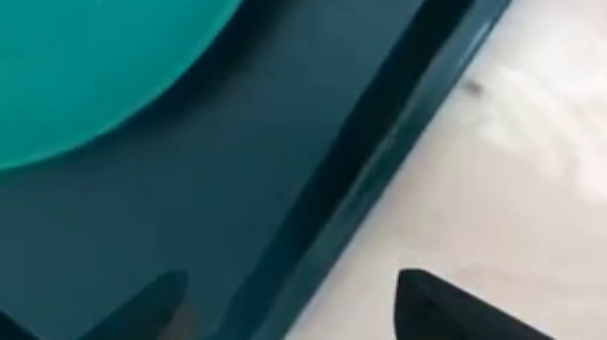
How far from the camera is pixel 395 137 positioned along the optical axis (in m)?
0.214

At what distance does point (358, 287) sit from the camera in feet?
0.769

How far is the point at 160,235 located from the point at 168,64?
0.066 metres

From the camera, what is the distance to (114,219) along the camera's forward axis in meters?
0.243

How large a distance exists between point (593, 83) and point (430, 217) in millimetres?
65

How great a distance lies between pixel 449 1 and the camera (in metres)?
0.219

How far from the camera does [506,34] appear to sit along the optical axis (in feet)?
0.724

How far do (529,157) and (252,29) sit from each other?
3.93 inches

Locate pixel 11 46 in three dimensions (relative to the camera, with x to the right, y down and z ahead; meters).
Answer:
(-0.107, -0.045, 0.235)

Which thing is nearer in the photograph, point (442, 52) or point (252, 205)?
point (442, 52)

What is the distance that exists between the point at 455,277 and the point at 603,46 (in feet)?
0.282

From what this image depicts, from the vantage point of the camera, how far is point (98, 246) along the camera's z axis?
0.245 meters

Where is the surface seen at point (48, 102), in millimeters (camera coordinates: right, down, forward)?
(-91, -24, 228)

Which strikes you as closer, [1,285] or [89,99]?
[89,99]

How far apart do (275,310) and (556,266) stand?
9.3 centimetres

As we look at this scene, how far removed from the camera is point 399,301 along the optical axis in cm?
10.8

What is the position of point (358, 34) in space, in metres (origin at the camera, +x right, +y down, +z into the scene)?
(0.017, -0.045, 0.226)

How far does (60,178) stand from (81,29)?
56 millimetres

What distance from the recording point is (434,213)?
0.751ft

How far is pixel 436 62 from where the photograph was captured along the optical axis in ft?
0.688

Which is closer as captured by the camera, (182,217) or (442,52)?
(442,52)
